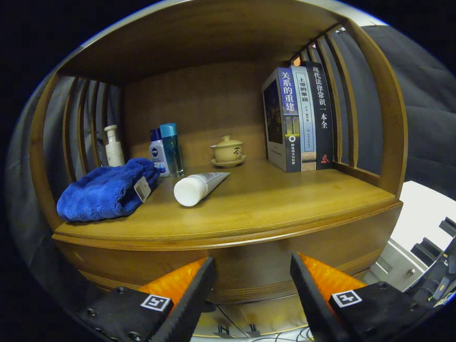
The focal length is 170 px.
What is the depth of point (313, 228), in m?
0.147
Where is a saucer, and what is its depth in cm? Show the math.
Position in the image: (229, 164)
Opposite edges: (212, 163), (243, 160)
Size in pixels = √((243 − 212)² + (163 − 160)²) = 31 px
Real size ≈ 7.3 cm
Distance = focal length × real size ÷ size in pixels = 170 × 7.3 ÷ 31 = 40.0 cm
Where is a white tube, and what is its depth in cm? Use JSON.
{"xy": [199, 186], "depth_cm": 19.9}
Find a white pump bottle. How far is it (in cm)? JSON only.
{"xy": [113, 148], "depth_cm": 30.3}
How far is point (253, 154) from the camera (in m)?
0.475
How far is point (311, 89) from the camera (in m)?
0.249
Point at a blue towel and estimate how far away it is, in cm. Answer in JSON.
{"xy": [108, 190], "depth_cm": 16.3}
